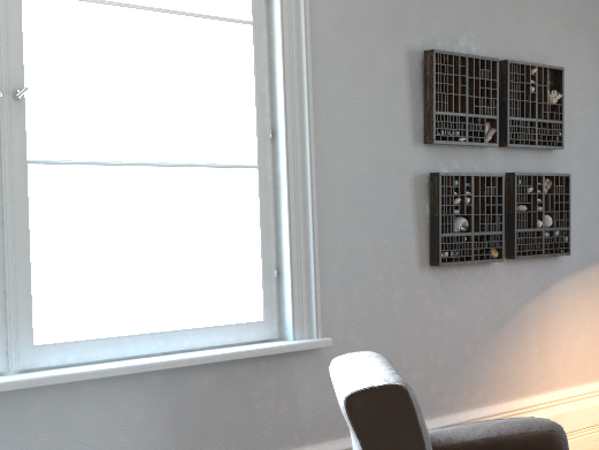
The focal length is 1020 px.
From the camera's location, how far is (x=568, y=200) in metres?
5.17

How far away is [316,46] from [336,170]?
1.67ft

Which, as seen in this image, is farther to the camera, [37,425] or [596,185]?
[596,185]

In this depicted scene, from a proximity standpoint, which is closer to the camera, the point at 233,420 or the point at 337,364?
the point at 337,364

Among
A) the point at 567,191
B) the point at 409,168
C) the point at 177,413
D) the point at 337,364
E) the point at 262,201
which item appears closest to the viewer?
the point at 337,364

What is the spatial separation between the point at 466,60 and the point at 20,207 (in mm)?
2256

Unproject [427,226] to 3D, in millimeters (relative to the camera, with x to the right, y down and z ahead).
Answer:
(568, 5, 4543)

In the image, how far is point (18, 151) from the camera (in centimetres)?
329

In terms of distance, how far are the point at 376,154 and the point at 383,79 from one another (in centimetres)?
33

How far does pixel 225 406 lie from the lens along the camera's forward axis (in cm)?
376

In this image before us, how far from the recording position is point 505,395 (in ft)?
16.0

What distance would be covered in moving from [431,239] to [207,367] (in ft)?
4.31

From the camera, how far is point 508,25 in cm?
500

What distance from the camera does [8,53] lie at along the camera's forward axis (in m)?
3.28

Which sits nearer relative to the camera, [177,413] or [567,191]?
[177,413]

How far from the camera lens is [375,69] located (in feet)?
14.3

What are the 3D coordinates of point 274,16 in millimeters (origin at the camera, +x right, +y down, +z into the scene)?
(-100, -819, 4014)

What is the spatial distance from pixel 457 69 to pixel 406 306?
1102mm

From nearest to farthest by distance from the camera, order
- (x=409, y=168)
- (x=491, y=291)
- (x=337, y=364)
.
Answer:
1. (x=337, y=364)
2. (x=409, y=168)
3. (x=491, y=291)

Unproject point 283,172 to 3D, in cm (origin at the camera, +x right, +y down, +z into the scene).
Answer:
(-6, -21, 399)

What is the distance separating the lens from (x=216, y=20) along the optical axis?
385cm

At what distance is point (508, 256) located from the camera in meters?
4.90

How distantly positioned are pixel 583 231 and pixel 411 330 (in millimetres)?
1425
